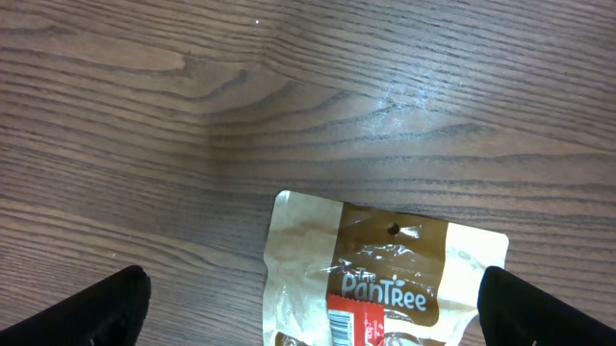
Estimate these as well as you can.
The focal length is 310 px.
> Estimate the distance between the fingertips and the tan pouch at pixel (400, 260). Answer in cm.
~11.6 centimetres
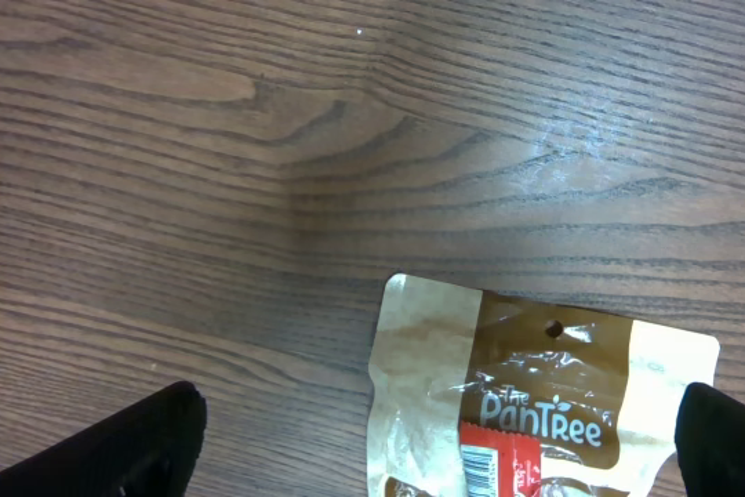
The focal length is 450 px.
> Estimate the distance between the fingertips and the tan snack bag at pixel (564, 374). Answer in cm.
~11.6 centimetres
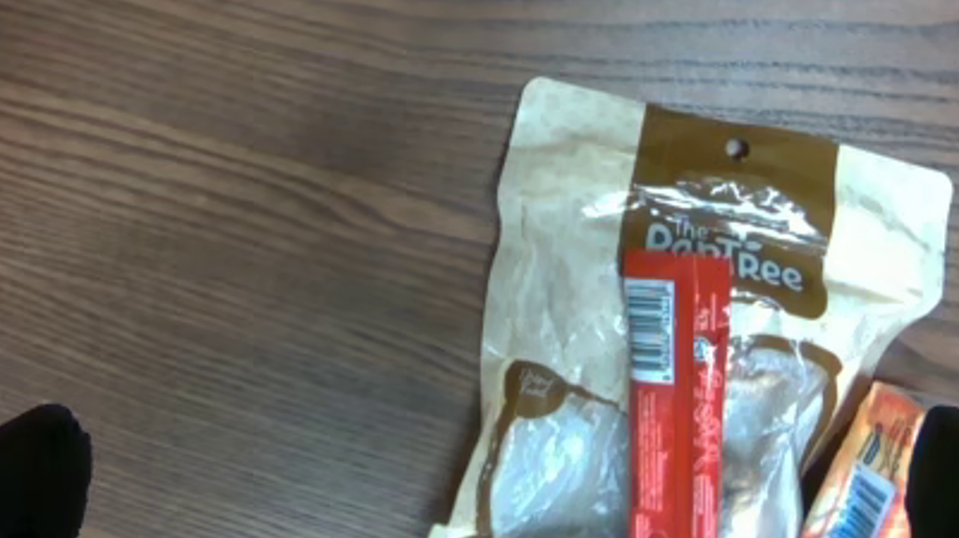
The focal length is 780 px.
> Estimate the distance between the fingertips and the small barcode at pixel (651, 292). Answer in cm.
~16.3 centimetres
